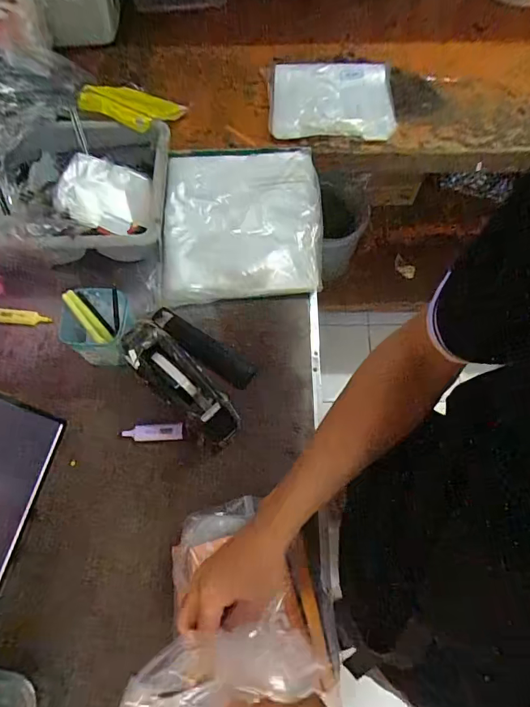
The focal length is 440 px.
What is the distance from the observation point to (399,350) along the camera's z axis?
0.444 meters

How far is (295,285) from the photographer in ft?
2.500

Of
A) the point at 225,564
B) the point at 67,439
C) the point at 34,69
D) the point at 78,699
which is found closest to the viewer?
the point at 225,564

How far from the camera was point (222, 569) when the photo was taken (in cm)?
44.6

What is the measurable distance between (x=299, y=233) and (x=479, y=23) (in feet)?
2.602

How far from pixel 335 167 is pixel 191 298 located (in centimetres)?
44.4

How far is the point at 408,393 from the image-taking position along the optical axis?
44.8 centimetres

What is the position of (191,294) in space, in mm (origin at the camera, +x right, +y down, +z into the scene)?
(-128, -102, 770)

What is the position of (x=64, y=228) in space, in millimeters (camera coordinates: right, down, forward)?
(-337, -211, 745)

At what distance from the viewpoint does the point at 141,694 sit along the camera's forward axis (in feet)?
1.142

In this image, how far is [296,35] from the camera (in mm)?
1023

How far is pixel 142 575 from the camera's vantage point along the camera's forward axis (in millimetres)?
614

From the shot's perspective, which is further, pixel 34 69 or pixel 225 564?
pixel 34 69

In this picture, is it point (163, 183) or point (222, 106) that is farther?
point (222, 106)

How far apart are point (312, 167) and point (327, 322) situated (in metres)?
0.740

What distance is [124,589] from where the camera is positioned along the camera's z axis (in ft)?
1.992

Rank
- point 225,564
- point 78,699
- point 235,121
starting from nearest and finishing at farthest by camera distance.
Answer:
1. point 225,564
2. point 78,699
3. point 235,121

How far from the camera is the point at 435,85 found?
3.061 feet

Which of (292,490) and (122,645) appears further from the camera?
(122,645)

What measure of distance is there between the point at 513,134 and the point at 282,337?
641 mm

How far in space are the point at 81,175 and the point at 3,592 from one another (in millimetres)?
654

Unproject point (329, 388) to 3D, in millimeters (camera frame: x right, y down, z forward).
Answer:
(232, 126, 1581)

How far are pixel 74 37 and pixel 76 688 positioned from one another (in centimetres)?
127.6
